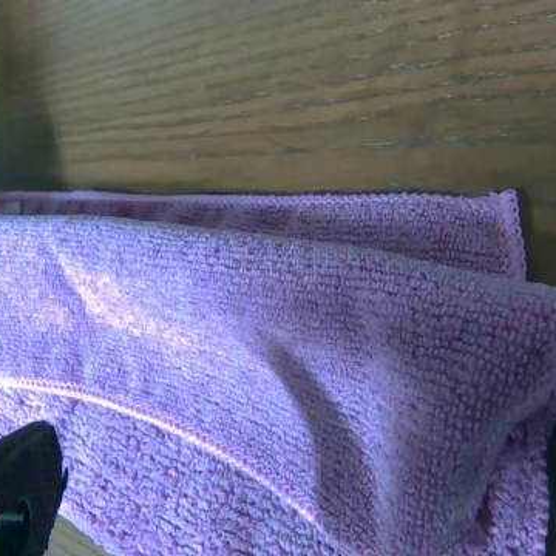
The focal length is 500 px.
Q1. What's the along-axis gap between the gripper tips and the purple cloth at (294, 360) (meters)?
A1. 0.025 m

